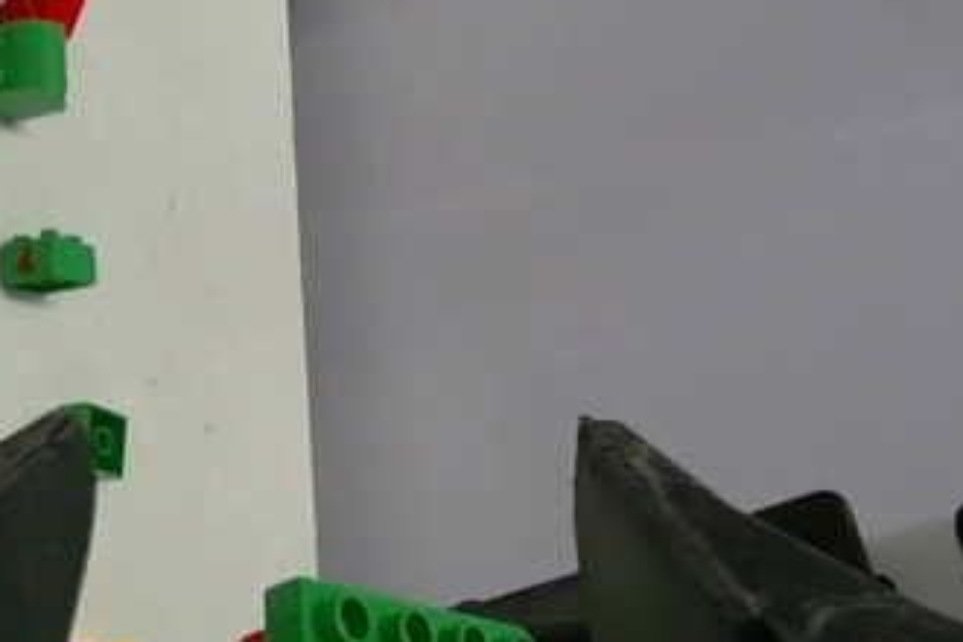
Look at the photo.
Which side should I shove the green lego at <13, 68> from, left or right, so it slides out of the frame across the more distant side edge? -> left
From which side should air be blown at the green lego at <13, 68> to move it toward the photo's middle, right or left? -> left
